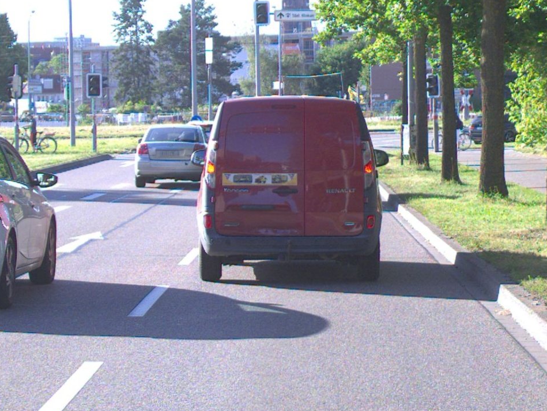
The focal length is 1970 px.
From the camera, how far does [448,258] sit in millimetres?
22561

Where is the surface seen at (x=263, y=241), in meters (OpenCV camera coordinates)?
(-0.09, 0.33, 18.09)

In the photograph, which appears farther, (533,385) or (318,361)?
(318,361)

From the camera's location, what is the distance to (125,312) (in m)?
15.9

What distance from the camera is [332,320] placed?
15075 mm

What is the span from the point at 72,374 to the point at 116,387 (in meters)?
0.61

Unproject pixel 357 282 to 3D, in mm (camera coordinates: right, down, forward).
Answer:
(810, 737, 19129)

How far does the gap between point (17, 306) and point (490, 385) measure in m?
5.27

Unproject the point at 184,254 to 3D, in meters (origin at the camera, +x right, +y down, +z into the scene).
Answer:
(-1.04, 0.57, 23.07)

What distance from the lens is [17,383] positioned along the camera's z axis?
458 inches

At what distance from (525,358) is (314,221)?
5434mm

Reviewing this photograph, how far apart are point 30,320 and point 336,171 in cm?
383

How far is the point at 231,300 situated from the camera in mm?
17135

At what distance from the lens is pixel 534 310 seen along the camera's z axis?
15.2 metres

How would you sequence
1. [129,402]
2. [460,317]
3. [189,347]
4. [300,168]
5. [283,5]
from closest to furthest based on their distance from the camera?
[129,402] < [189,347] < [460,317] < [300,168] < [283,5]

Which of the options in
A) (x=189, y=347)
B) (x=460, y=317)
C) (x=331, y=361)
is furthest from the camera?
(x=460, y=317)

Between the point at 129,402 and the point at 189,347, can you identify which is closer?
the point at 129,402

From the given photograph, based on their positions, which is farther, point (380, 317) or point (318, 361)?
point (380, 317)

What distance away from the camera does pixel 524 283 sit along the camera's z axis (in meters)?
16.8

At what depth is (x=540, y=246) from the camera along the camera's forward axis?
71.7 ft

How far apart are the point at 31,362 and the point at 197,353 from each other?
111 cm

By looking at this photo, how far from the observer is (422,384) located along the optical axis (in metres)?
11.7

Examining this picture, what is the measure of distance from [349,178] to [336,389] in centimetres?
685
